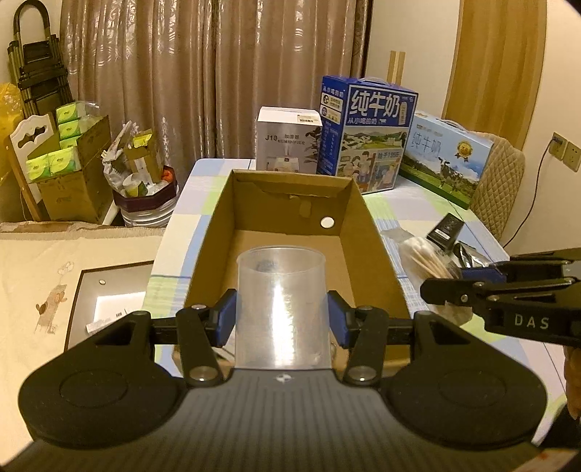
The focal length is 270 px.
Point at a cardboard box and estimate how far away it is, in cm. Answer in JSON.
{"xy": [445, 158], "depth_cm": 65.4}
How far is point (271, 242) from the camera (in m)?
0.500
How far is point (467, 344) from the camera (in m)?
0.062
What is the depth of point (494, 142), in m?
0.730
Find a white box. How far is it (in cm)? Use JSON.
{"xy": [289, 133], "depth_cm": 53.3}
